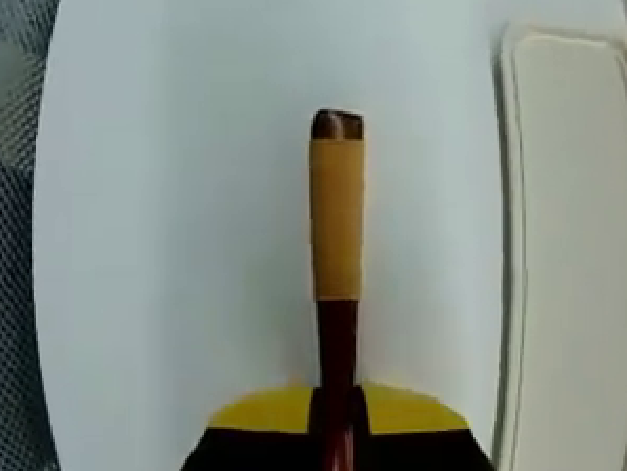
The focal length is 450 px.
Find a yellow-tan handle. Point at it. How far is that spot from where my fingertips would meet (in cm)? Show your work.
Where the fingertips would meet: at (361, 373), depth ≈ 12.8 cm
Yellow-tan handle: at (339, 133), depth ≈ 12.9 cm
Forward = object depth − fingertip depth = 12.9 − 12.8 = 0.1 cm
Right of the fingertips ≈ -0.7 cm
Down from the fingertips ≈ -7.3 cm
Straight-line distance = √(forward² + right² + down²) = √(0.1² + (-0.7)² + (-7.3)²) = 7.3 cm
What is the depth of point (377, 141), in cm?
13.5
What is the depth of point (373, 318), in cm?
12.6
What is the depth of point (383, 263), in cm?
12.9
